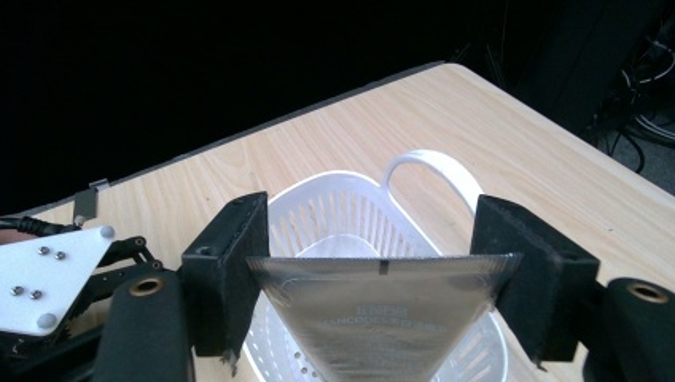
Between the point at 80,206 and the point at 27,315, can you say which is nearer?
the point at 27,315

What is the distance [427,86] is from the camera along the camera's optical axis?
1.581ft

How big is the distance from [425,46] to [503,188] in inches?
37.31

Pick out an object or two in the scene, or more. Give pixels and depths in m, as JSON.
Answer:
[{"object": "white slotted basket", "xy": [319, 210], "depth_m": 0.259}]

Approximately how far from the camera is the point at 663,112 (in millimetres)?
1349

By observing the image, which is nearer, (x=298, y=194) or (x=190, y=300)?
(x=190, y=300)

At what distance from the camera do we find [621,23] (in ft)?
3.195

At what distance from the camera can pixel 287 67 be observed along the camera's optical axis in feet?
2.940

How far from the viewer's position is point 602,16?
100.9 centimetres

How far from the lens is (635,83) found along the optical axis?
1200 millimetres

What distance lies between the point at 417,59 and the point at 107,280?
45.80 inches

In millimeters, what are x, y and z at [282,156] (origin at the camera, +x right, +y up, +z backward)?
(-63, 39, -401)

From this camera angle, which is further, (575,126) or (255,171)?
(575,126)

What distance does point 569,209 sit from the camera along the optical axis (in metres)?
0.334

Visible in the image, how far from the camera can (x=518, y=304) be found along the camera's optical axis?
0.257ft

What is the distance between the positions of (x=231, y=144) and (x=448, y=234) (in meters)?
0.270

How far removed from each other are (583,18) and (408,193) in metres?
1.108

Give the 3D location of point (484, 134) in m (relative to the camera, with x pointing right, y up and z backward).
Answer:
(0.176, 0.067, -0.411)
